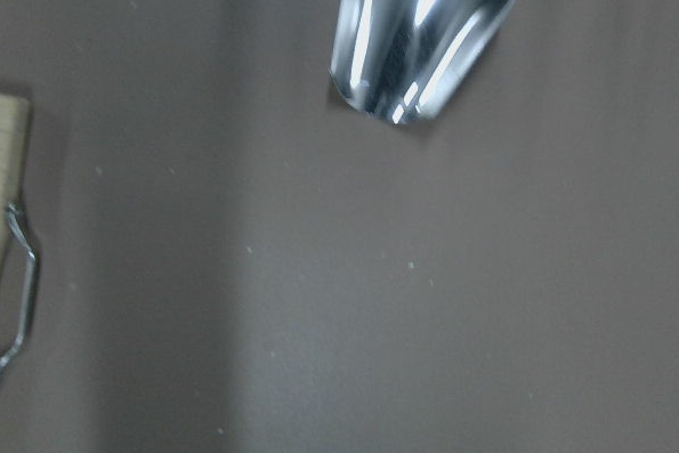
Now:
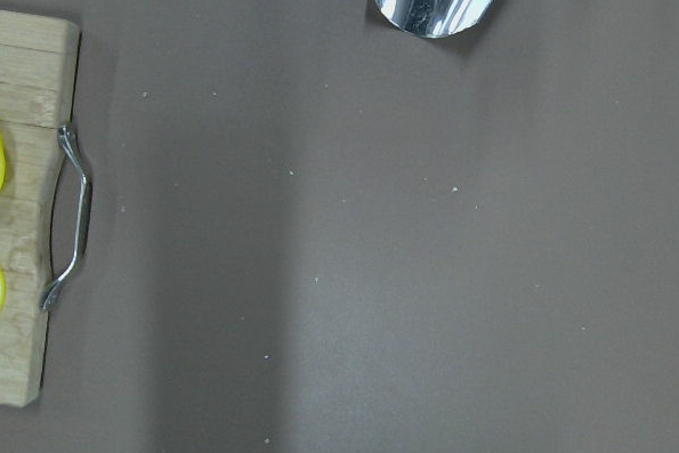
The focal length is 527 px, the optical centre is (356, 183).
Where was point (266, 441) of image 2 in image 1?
out of view
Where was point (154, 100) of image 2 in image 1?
[108, 177]
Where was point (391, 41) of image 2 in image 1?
[352, 123]
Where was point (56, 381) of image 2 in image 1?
out of view
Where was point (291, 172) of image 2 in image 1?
[249, 251]
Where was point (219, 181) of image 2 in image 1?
[175, 259]
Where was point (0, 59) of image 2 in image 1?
out of view
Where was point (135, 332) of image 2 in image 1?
[83, 413]
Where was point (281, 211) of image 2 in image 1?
[238, 290]
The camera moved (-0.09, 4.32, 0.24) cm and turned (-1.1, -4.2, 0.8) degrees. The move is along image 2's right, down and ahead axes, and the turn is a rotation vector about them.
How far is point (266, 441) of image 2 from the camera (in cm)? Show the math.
Match in image 1: out of view, so can't triangulate
Depth by eye ≈ 34.2 cm
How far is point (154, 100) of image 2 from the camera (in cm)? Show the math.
Match in image 1: (108, 177)
Lens distortion: small
Without the rotation = (108, 177) rotated by (1.1, 4.2, -0.8) degrees = (153, 170)
Disparity in y = 170 - 100 = 70 px
Pixels from centre = 170 - 183 = -13 px
Depth = (focal length × move down - pixels from centre × move ahead) / disparity = (527 × 4.32 - (-13) × 0.24) / 70 = (2276.64 - (-3.12)) / 70 = 2279.76 / 70 = 32.6 cm
